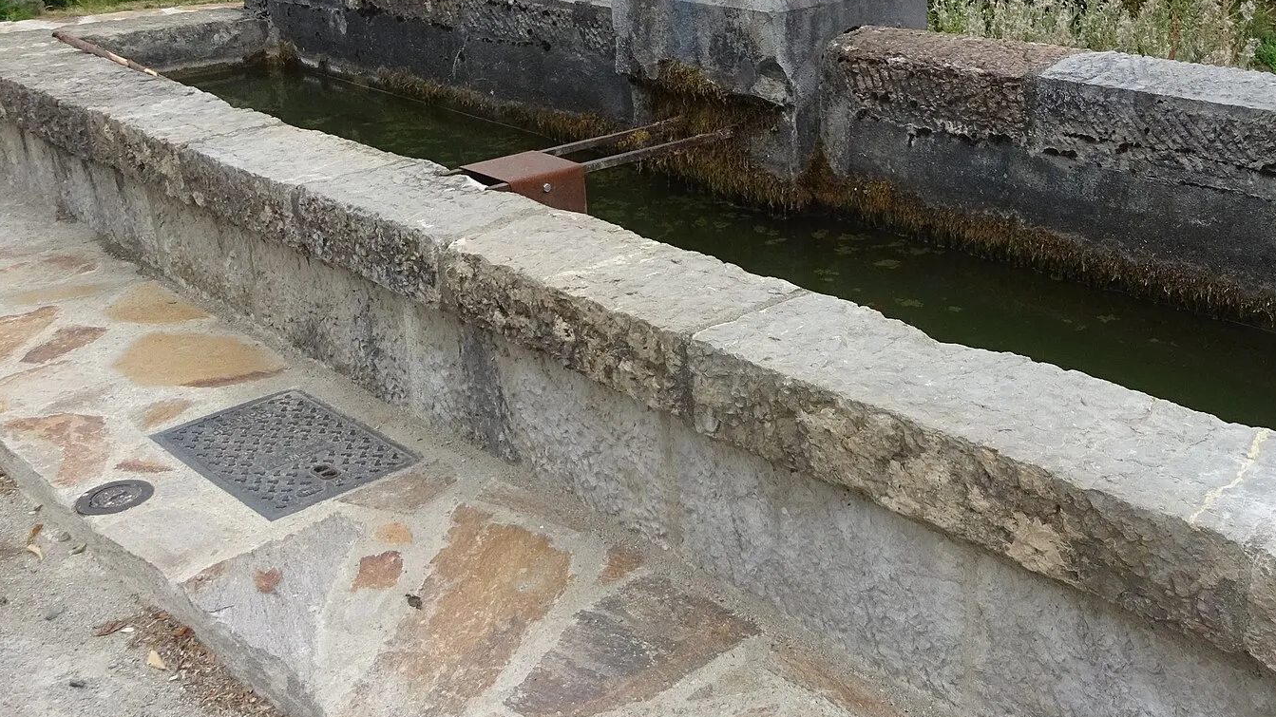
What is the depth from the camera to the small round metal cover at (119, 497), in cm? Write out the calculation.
Opposite edges: (75, 510), (152, 485)
Physical span across the view: about 16.3 cm
Apparent span = sqrt((152 - 75)^2 + (510 - 485)^2) = 81 px
Focal length: about 1420 px
Depth = focal length * physical span / apparent span = 1420 * 16.3 / 81 = 285.8 cm
